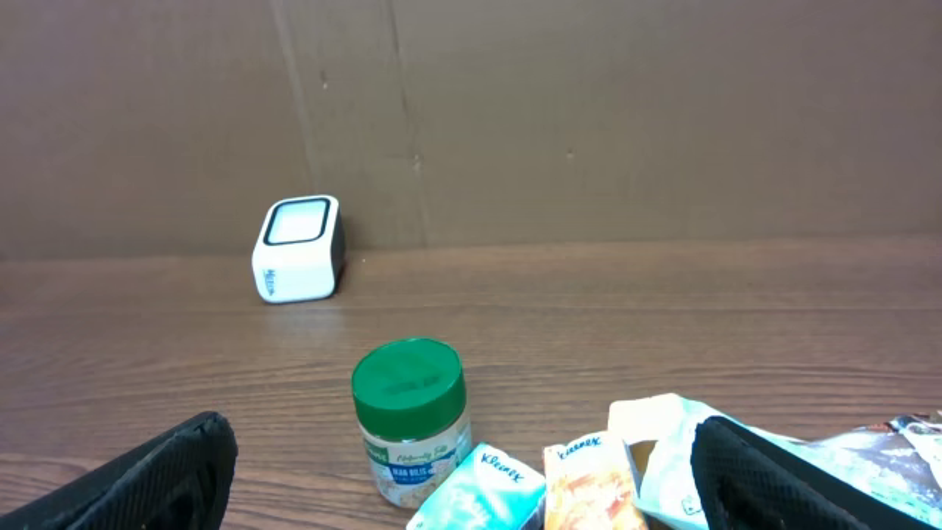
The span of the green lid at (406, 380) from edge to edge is 6.0 cm.
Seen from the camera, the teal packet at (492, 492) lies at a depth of 26.2 cm.
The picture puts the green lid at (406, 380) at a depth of 26.9 cm.
